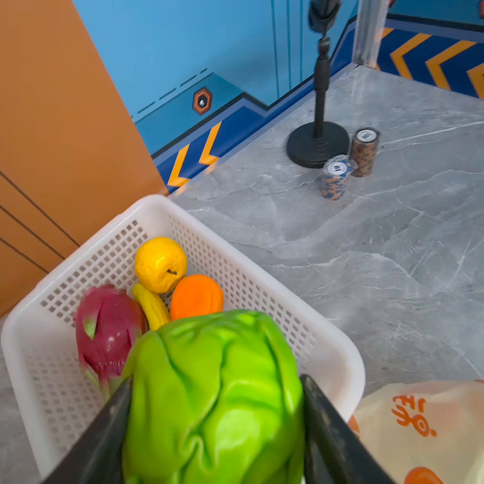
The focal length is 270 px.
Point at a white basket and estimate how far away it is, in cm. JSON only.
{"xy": [59, 399], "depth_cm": 30.2}
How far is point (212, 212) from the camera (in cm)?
50.1
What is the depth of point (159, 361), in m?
0.082
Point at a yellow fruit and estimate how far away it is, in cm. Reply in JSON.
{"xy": [161, 259], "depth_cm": 37.5}
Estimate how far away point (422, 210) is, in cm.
40.6
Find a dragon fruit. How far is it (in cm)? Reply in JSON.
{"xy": [110, 323], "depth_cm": 32.8}
